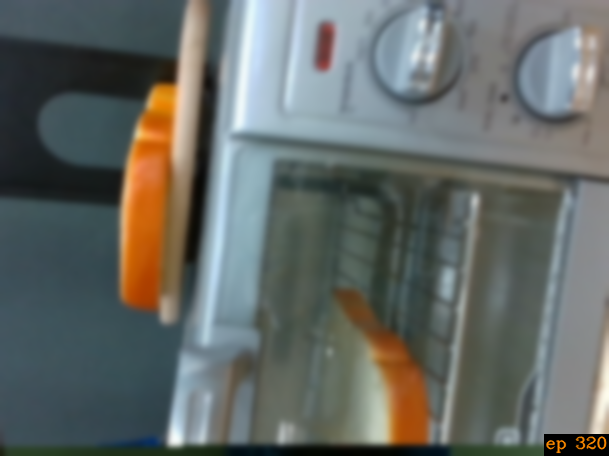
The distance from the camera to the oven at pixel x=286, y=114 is 24.7 centimeters.
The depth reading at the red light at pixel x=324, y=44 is 24.4 centimeters.
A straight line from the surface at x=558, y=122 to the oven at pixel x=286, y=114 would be 11.7 centimeters long.
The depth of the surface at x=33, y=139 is 39.8 centimeters.
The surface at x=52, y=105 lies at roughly 51.4 centimeters from the camera.
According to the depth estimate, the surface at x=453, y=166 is 25.3 centimeters from the camera.
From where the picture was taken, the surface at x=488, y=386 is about 27.4 centimeters away.
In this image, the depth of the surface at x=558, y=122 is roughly 25.1 centimeters.
